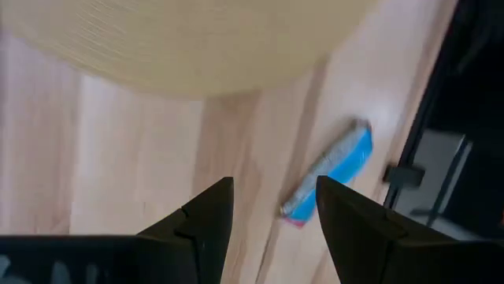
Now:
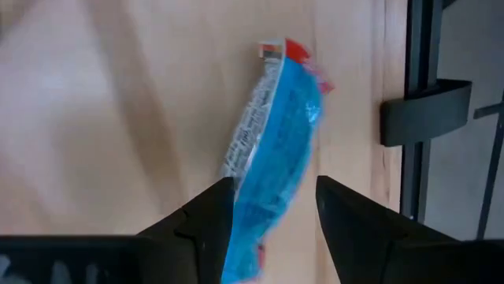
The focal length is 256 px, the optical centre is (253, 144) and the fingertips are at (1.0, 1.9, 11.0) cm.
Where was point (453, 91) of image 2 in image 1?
[416, 172]
